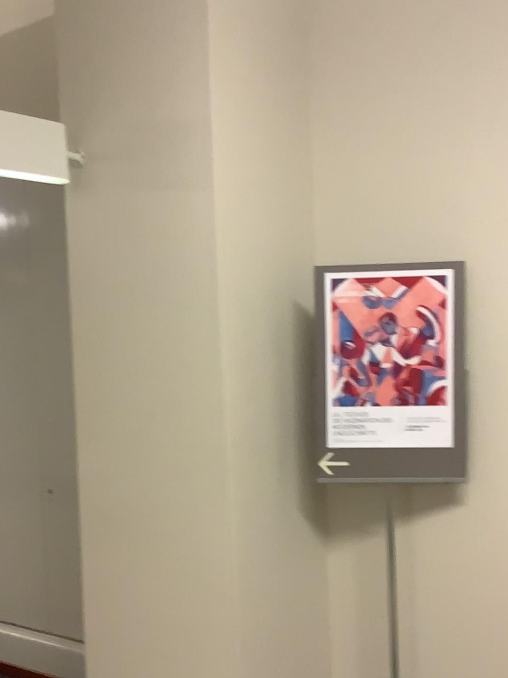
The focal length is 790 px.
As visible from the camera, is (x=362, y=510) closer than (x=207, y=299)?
No

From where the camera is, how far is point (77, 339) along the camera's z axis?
9.75 ft

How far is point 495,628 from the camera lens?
2.68 m

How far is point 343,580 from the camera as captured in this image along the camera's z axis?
9.88ft

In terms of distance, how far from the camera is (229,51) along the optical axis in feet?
8.44

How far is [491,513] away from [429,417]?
0.41 meters

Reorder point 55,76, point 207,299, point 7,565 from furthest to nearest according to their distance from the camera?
point 7,565 > point 55,76 > point 207,299

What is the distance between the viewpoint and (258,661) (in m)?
2.59

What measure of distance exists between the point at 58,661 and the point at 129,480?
1.40 m

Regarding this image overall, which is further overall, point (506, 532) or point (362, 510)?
point (362, 510)

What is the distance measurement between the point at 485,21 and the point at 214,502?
1.82 meters

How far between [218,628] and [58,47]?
239 centimetres

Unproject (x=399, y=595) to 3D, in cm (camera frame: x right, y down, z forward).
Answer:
(54, 95, 289)

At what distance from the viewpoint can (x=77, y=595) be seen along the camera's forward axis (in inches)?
141

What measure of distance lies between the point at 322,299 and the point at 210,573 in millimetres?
986

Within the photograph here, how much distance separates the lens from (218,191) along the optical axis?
2534mm

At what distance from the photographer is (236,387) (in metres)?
2.54

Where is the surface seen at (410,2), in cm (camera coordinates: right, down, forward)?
(55, -117, 282)

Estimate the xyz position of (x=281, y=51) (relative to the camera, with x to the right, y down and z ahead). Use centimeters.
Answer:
(10, -102, 285)

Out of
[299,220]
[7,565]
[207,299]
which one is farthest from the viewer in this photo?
[7,565]

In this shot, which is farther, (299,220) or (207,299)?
(299,220)

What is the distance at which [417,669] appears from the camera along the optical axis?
285cm

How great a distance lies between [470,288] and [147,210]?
1117 millimetres
